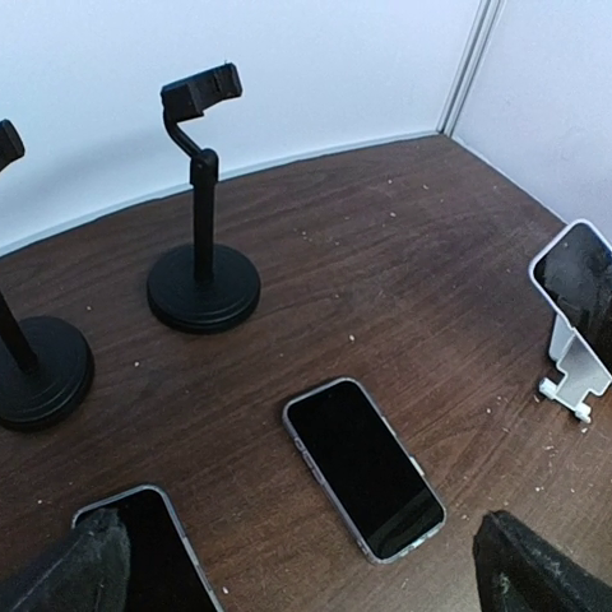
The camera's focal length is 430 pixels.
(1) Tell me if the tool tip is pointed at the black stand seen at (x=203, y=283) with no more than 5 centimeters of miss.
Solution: No.
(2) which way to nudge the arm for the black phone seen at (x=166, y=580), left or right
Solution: Left.
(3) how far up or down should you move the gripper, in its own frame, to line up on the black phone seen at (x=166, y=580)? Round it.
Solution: Down: 17 centimeters.
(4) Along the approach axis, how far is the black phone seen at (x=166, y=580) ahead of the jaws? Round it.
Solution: Around 8 centimeters.
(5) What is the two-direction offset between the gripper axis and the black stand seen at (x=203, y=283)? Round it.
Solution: Left: 9 centimeters, then down: 5 centimeters.
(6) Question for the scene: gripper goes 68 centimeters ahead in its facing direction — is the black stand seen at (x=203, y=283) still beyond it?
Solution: No.
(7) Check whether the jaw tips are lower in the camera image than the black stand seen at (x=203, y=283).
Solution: Yes.
